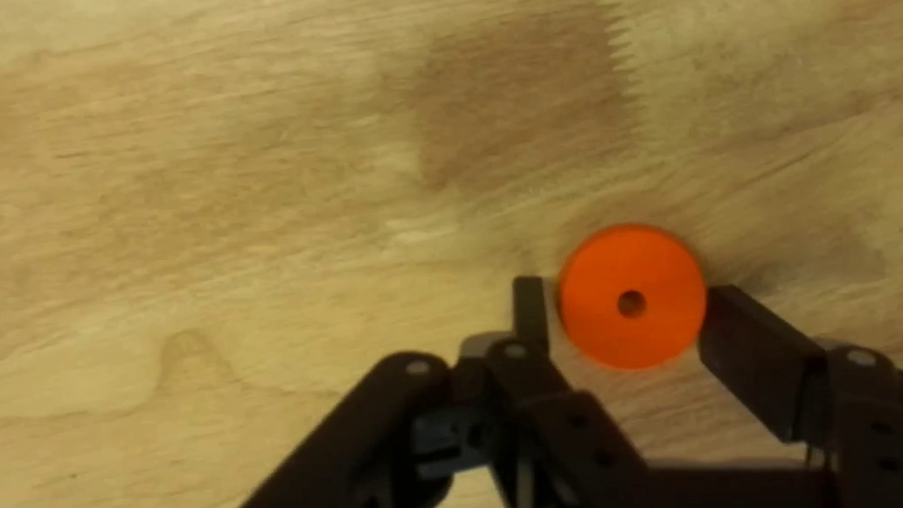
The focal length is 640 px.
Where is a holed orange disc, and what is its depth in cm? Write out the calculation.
Position in the image: (633, 282)
Edge pixels: (559, 297), (705, 297)
Apparent size = 705 - 559 = 146 px
Actual size: about 3.6 cm
Depth = focal length * actual size / apparent size = 640 * 3.6 / 146 = 15.8 cm
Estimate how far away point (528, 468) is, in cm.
10.1
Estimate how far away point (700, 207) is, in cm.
16.2
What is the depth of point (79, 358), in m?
0.182
